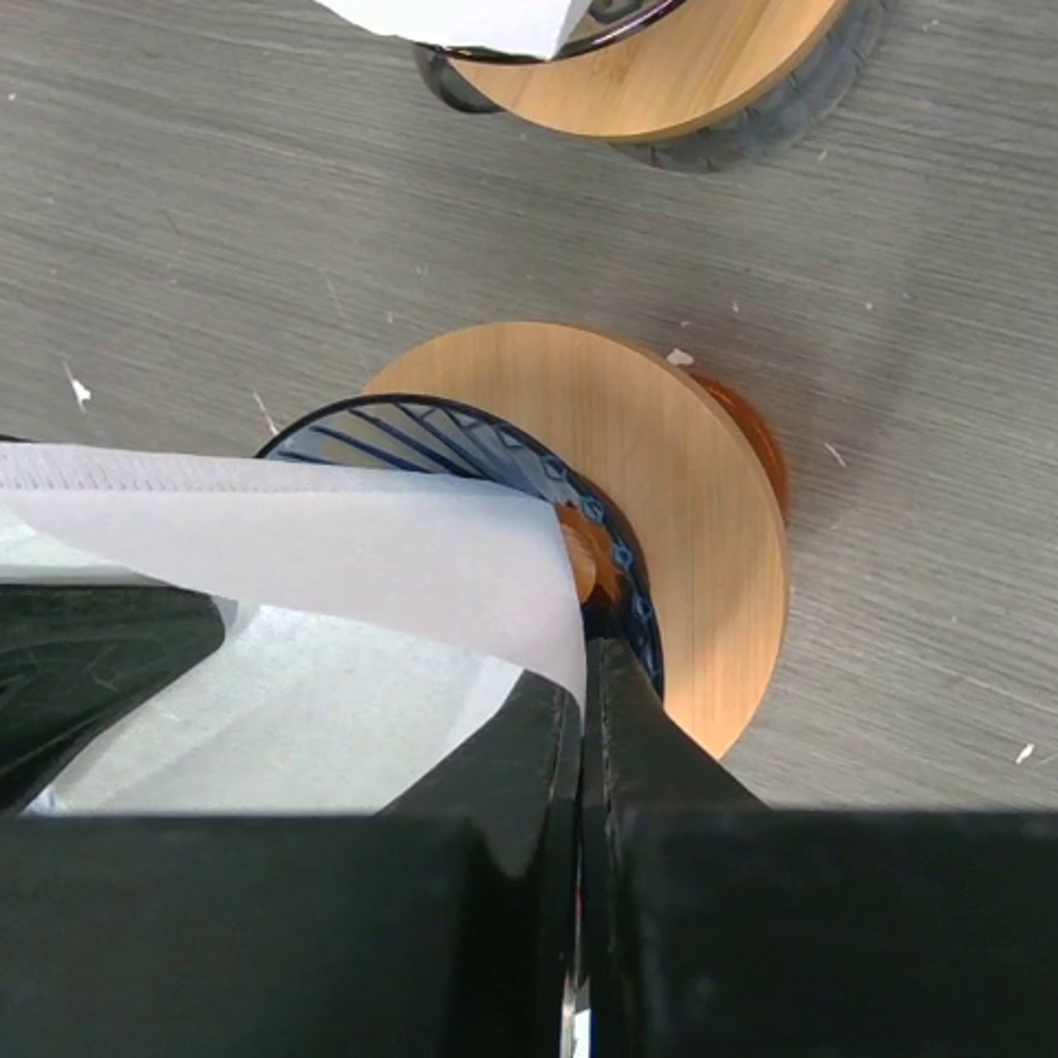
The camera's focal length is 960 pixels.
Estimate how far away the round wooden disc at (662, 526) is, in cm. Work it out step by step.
True size ≈ 9.7 cm
Opposite edges: (475, 326), (778, 649)
Apparent size = √((778 - 475)² + (649 - 326)²) = 443 px
Distance = focal length × true size / apparent size = 960 × 9.7 / 443 = 21.0 cm
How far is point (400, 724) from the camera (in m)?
0.17
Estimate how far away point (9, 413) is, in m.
0.45
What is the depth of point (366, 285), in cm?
37.3
